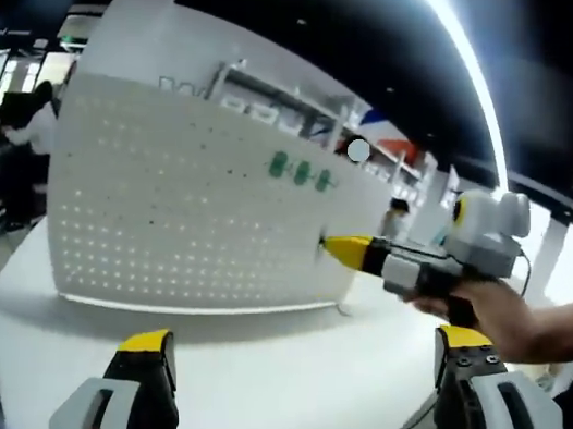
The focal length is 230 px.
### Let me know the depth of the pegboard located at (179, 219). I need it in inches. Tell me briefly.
The depth of the pegboard located at (179, 219) is 13.1 in.

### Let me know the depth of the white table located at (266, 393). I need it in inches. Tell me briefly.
The depth of the white table located at (266, 393) is 11.1 in.

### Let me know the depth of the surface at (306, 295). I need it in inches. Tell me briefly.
The depth of the surface at (306, 295) is 21.5 in.

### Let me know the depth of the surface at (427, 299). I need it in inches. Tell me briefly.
The depth of the surface at (427, 299) is 7.5 in.

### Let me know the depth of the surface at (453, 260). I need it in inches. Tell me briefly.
The depth of the surface at (453, 260) is 6.1 in.

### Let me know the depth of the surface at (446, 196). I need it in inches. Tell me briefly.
The depth of the surface at (446, 196) is 70.9 in.

